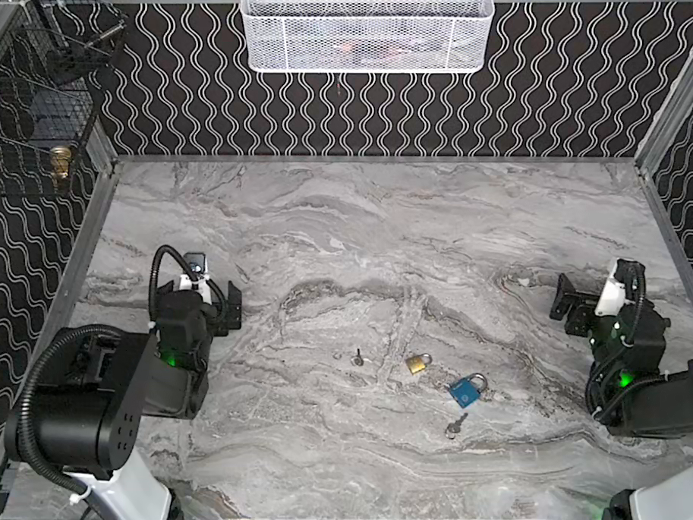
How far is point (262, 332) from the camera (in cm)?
97.2
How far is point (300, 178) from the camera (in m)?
1.19
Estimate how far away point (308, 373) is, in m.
0.92
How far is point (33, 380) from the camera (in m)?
0.47
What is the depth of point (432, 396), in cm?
90.2
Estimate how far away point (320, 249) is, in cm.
107.6
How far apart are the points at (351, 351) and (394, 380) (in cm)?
8.7
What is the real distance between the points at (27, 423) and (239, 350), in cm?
50.1
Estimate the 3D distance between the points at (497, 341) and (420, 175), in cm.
39.5
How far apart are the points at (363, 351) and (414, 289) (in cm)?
15.3
